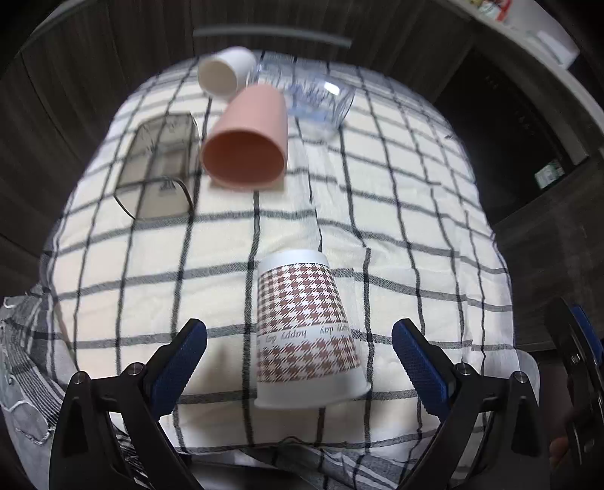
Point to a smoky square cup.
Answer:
(160, 158)

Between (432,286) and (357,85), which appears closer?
(432,286)

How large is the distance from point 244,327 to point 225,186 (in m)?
0.131

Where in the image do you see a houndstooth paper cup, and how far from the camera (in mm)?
(305, 331), 119 mm

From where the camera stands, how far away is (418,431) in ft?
0.514

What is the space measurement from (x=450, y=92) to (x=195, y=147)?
93.8 centimetres

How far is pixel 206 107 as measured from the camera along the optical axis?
244 mm

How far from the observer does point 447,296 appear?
0.688ft

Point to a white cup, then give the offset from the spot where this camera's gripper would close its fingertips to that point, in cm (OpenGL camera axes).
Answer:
(222, 71), offset (-9.5, 26.4, -7.9)

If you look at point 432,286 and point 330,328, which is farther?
point 432,286

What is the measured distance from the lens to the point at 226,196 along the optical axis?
0.674ft

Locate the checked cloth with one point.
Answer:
(396, 211)

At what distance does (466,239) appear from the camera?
0.787ft

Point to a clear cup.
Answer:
(313, 98)

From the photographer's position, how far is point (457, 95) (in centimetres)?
54.8

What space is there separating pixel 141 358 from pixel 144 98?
0.364 m

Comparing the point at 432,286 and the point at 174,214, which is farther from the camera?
the point at 432,286

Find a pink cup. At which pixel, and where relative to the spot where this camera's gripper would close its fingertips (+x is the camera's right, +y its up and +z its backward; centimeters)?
[246, 141], offset (-4.9, 14.2, -6.4)

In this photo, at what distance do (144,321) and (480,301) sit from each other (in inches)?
13.94

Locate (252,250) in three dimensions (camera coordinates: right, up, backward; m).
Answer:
(-0.039, 0.004, -0.192)

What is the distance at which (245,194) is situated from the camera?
0.209m

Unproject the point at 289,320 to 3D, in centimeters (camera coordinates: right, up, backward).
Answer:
(-0.5, -3.5, -12.3)

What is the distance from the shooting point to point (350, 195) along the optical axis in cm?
23.0
